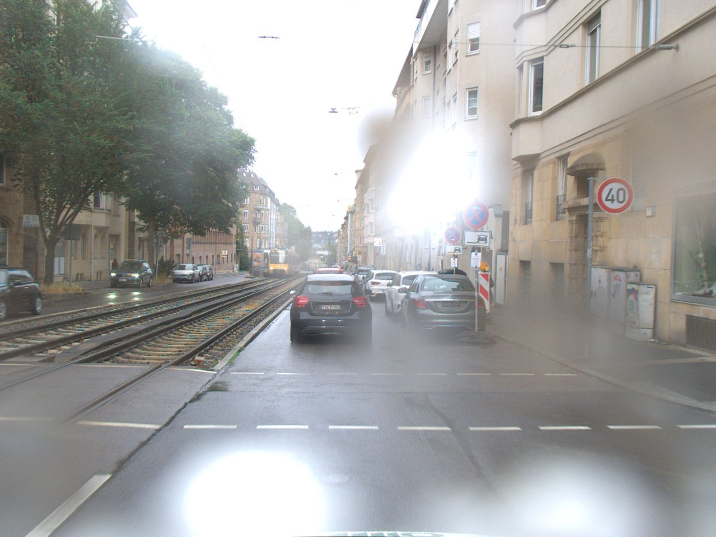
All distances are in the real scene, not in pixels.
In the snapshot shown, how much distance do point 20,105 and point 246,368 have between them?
68.7 feet

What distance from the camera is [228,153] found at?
5037 centimetres

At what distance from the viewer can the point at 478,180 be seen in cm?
3173

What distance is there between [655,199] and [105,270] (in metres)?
45.3

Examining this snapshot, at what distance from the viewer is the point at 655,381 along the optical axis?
379 inches

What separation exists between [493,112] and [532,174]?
755cm

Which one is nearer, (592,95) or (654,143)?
(654,143)

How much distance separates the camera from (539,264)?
22.6 m

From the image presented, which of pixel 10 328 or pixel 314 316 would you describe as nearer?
pixel 314 316

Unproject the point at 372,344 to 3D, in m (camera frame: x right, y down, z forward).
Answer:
(0.31, 1.50, 14.99)

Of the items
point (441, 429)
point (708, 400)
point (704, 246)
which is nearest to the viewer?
point (441, 429)

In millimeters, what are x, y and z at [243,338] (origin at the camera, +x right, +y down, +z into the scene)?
(-2590, 1515, 16374)

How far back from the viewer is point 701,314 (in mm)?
12808

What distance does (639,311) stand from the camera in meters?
14.5

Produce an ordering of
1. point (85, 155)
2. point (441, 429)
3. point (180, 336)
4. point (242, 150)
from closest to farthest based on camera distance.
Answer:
1. point (441, 429)
2. point (180, 336)
3. point (85, 155)
4. point (242, 150)

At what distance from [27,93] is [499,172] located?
774 inches

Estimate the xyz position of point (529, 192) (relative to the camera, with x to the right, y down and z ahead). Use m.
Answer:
(5.88, -2.49, 24.82)

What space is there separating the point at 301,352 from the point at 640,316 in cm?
675

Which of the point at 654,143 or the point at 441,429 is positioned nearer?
the point at 441,429

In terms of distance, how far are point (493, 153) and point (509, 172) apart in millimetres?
1049

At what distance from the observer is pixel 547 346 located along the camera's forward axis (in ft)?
45.4

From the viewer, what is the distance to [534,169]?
2432cm

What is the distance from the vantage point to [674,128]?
1401 centimetres
